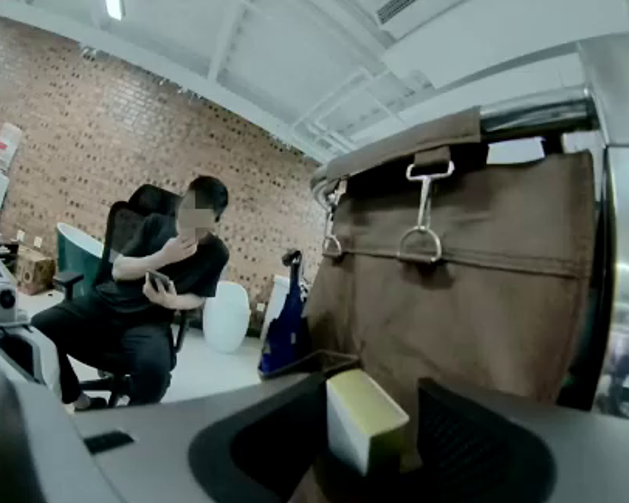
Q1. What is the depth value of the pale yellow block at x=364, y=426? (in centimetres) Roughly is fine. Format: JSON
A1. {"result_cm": 7}

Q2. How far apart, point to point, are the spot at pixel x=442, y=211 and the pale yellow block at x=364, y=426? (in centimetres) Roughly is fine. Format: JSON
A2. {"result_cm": 12}

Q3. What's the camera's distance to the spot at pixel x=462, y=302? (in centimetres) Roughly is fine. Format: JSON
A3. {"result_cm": 10}

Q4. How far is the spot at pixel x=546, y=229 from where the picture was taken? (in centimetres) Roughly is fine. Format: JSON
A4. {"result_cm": 7}

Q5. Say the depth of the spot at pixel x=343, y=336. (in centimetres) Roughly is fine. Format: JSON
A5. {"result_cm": 19}

